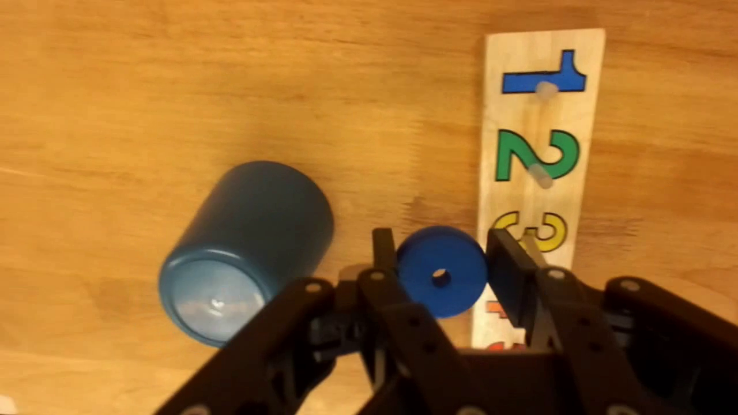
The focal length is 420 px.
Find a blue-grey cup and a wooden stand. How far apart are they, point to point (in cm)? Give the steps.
Blue-grey cup: at (248, 225), depth: about 19.2 cm
Wooden stand: at (530, 116), depth: about 22.0 cm
Gap in the image plane: about 15.0 cm
Depth gap = 22.0 - 19.2 = 2.8 cm
Total distance = sqrt(gap in the image plane^2 + depth gap^2) = sqrt(15.0^2 + 2.8^2) = 15.3 cm
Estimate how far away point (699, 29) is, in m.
0.201
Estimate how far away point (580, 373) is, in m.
0.081
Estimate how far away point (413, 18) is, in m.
0.210
